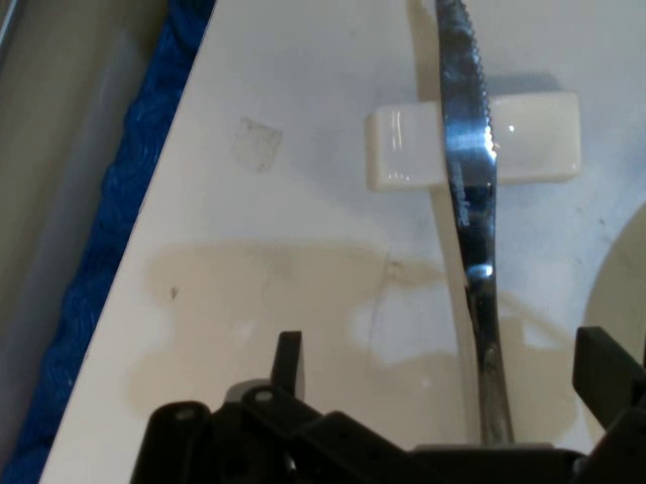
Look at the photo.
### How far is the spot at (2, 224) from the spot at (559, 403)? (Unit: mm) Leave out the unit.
444

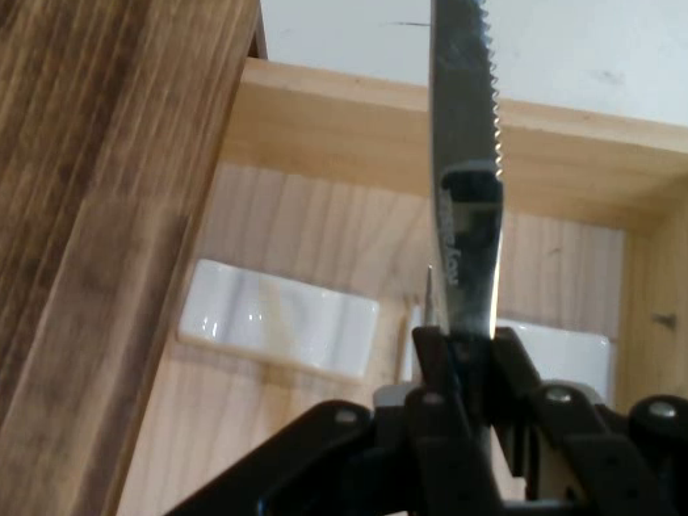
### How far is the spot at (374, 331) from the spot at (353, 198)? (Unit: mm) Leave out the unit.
89

